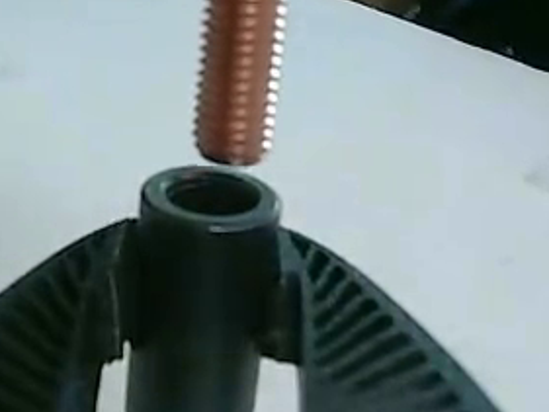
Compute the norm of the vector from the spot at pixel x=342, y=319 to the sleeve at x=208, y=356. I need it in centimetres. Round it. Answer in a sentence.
The distance is about 3 cm.
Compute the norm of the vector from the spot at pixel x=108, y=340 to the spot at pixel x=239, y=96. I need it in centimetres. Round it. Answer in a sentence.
The distance is about 4 cm.
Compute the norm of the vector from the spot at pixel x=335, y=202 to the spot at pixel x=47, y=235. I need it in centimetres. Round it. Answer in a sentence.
The distance is about 11 cm.
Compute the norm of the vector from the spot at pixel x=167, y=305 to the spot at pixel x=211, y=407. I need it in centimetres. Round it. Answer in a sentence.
The distance is about 2 cm.
